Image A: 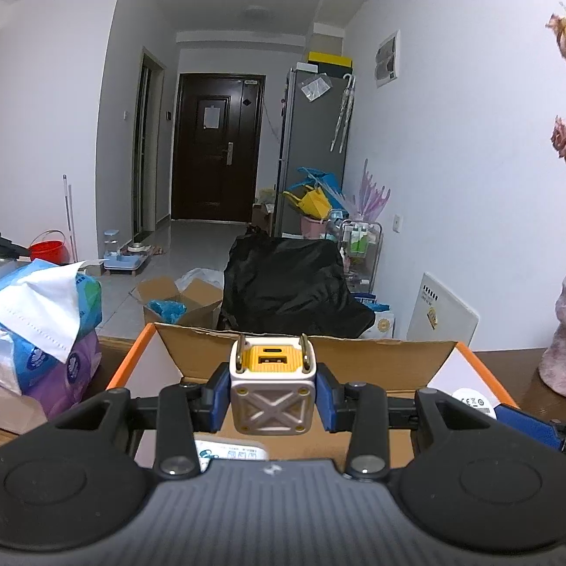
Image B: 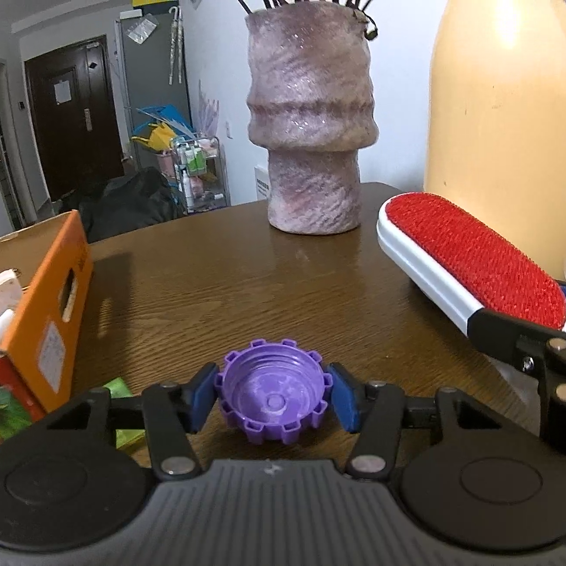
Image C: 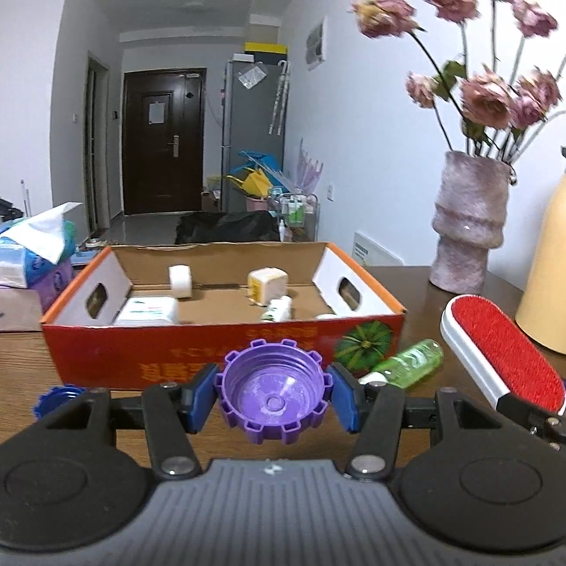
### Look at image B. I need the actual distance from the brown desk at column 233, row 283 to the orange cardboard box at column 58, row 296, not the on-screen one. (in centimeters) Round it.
Approx. 14cm

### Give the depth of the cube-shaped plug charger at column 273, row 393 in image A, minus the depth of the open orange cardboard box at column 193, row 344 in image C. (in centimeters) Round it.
-12cm

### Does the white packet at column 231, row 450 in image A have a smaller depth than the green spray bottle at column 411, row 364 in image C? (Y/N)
Y

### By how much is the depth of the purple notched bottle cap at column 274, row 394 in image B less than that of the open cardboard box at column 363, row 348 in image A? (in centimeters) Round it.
17cm

